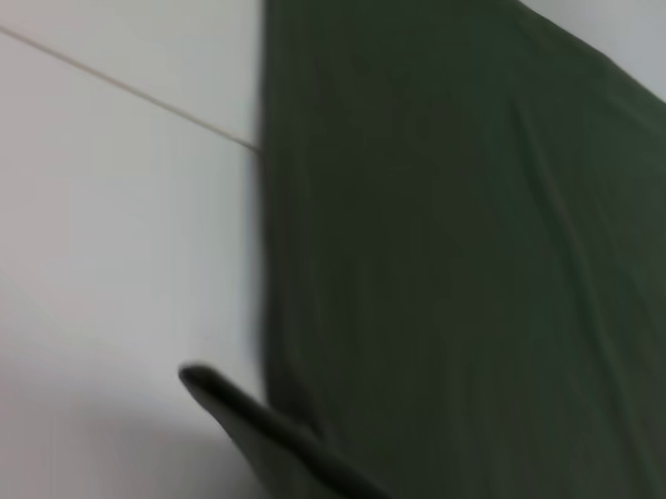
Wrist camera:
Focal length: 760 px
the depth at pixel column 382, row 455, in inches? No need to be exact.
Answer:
13
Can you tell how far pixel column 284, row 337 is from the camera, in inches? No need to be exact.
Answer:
13
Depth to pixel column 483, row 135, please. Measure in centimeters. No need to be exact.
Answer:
51
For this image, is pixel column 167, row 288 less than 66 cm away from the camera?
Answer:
Yes.
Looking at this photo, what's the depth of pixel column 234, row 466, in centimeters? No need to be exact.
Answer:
28
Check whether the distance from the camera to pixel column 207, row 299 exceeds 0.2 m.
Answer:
Yes.
